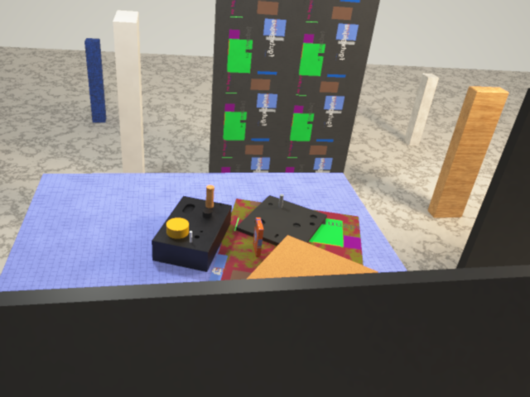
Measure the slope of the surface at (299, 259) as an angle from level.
0 deg
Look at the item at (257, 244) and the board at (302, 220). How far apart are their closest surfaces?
2 cm
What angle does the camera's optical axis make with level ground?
31 deg
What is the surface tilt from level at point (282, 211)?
2 deg
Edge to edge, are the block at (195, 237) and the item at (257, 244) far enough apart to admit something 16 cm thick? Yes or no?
No
